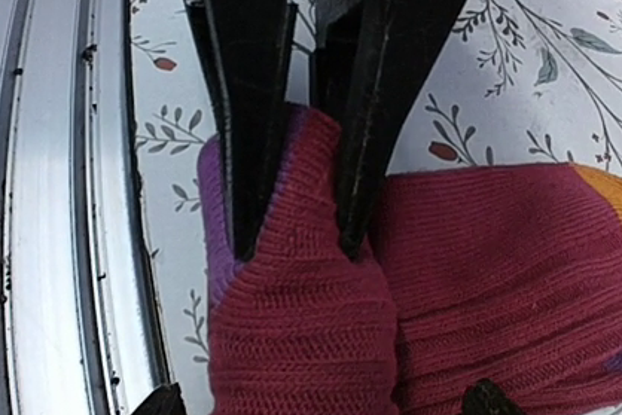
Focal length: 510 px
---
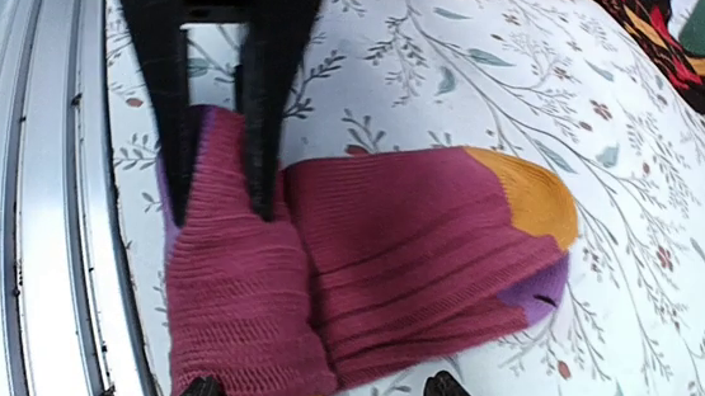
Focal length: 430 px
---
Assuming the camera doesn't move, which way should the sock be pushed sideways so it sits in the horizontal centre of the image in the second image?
Right.
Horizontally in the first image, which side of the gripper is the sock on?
Right.
